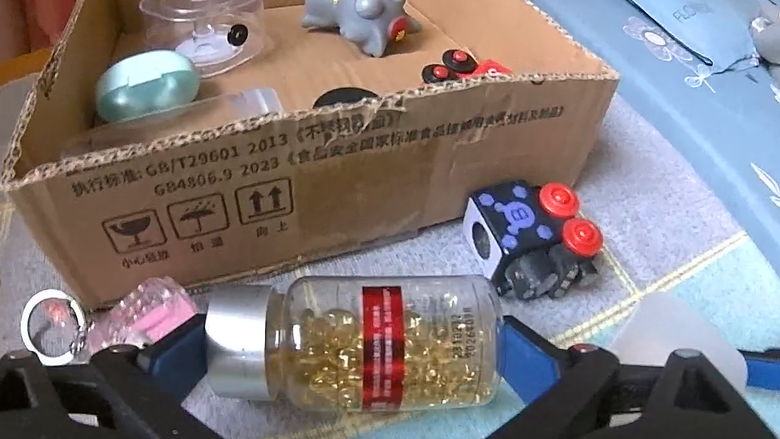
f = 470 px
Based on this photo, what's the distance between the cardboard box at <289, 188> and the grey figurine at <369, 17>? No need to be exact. 16 cm.
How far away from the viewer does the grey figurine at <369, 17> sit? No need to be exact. 27 cm.
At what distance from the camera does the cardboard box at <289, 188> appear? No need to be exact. 16 cm.
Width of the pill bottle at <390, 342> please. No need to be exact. 4 cm.
